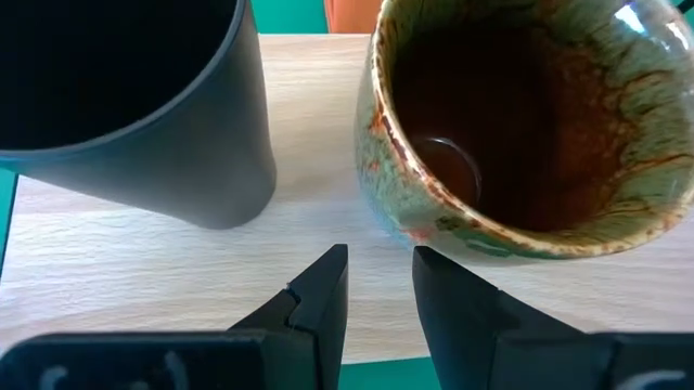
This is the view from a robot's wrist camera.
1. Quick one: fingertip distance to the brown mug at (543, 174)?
About 9.9 centimetres.
